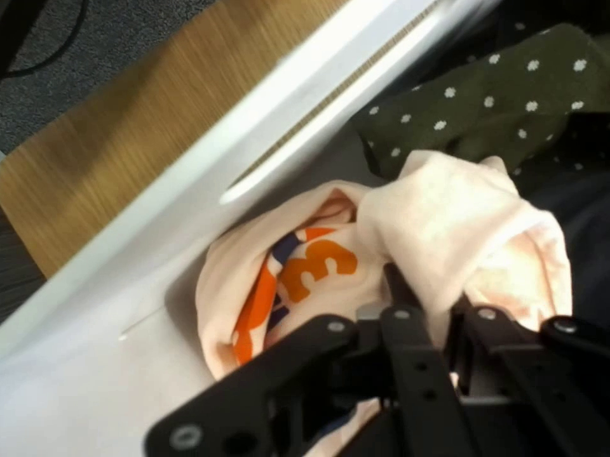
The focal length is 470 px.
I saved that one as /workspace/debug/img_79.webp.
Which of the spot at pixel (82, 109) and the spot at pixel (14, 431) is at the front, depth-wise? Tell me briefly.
That's the spot at pixel (14, 431).
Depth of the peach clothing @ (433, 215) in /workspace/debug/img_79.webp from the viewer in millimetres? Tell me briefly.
About 151 mm from the camera.
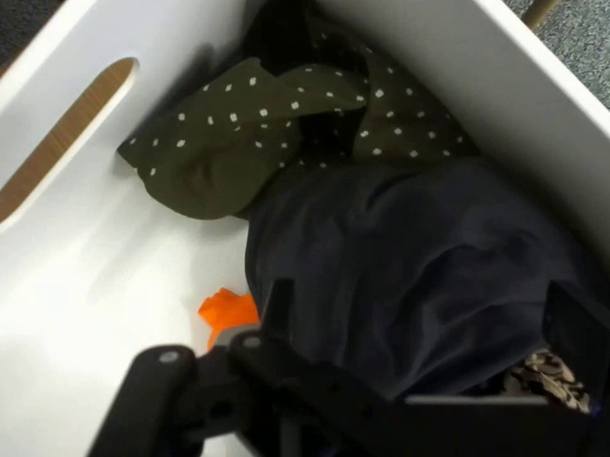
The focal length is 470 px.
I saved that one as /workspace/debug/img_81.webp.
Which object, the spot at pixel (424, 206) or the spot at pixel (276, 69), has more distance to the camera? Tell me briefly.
The spot at pixel (276, 69).
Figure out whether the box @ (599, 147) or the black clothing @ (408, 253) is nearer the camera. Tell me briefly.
the box
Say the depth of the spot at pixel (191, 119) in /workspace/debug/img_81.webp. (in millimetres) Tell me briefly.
Estimated at 235 mm.
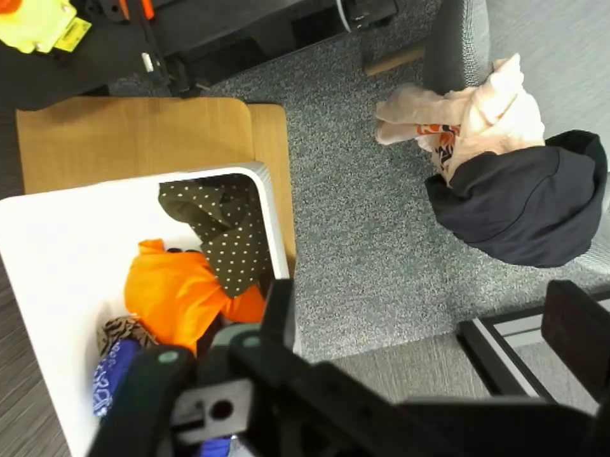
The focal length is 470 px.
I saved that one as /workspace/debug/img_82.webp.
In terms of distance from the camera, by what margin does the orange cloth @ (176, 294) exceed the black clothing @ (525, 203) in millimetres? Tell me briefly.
Close to 173 mm.
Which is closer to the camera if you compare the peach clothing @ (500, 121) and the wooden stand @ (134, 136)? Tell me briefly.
Looks like the peach clothing.
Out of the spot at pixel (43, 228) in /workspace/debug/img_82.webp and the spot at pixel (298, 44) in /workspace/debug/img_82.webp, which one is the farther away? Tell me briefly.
The spot at pixel (298, 44) in /workspace/debug/img_82.webp is the more distant one.
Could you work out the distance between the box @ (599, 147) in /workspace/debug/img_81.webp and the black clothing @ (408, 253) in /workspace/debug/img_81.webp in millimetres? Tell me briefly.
About 90 mm, straight-line.
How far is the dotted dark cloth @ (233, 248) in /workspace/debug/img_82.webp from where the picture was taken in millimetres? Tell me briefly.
I'd say 590 mm.
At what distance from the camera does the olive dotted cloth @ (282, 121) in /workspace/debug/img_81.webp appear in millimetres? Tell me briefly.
Around 233 mm.
